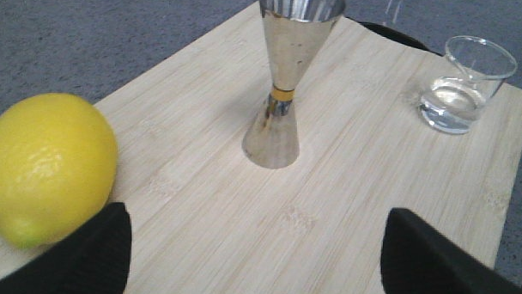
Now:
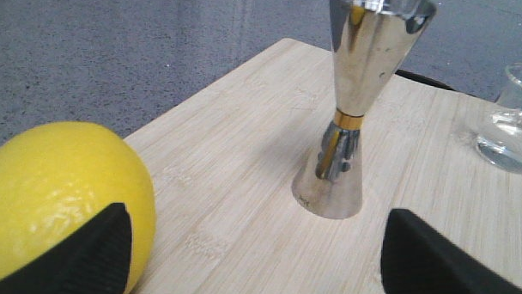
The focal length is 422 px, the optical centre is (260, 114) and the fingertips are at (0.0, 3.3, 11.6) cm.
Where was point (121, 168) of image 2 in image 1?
[86, 134]
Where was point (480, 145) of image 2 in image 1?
[421, 107]
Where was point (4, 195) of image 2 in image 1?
[0, 156]
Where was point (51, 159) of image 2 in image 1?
[33, 129]
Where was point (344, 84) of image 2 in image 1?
[273, 66]
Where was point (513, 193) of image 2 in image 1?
[435, 151]
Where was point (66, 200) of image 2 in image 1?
[40, 161]
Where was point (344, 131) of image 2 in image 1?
[278, 102]
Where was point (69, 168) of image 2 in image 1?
[45, 136]
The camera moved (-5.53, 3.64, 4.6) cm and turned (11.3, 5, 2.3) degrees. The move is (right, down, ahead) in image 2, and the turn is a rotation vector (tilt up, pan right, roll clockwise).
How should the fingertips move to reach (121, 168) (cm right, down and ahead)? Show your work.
In image 1: (86, 134)
Lens distortion: small
Without the rotation = (86, 134) rotated by (-11.3, -5, -2.3) degrees = (37, 230)
Shift in x = 37 - 121 = -84 px
Pixels from centre = 37 - 260 = -223 px
Depth = (focal length × move right - pixels from centre × move ahead) / shift = (422 × (-5.53) - (-223) × 4.6) / (-84) = (-2333.66 - (-1025.8)) / (-84) = -1307.86 / (-84) = 15.6 cm
Right of the camera = (x - centre x) × depth / focal length = (121 - 260) × 15.6 / 422 = -5.1 cm
Down from the camera = (y - centre y) × depth / focal length = (168 - 114) × 15.6 / 422 = 2.0 cm
Offset = (right, down, depth) - fingertips = (-5.1, 2.0, 15.6) - (0.0, 3.3, 11.6) = (-5.1, -1.3, 4.0) cm
Between the fingers? no
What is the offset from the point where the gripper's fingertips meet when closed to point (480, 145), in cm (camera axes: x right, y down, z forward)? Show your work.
In image 1: (421, 107)
Lens distortion: small
Without the rotation = (421, 107) rotated by (-11.3, -5, -2.3) degrees = (383, 184)
Shift in x = 383 - 480 = -97 px
Pixels from centre = 383 - 260 = 123 px
Depth = (focal length × move right - pixels from centre × move ahead) / shift = (422 × (-5.53) - 123 × 4.6) / (-97) = (-2333.66 - 565.8) / (-97) = -2899.46 / (-97) = 29.9 cm
Right of the camera ≈ 15.4 cm
Down from the camera ≈ 2.2 cm
Offset = (right, down, depth) - fingertips = (15.4, 2.2, 29.9) - (0.0, 3.3, 11.6) = (15.4, -1.1, 18.3) cm
Between the fingers? no
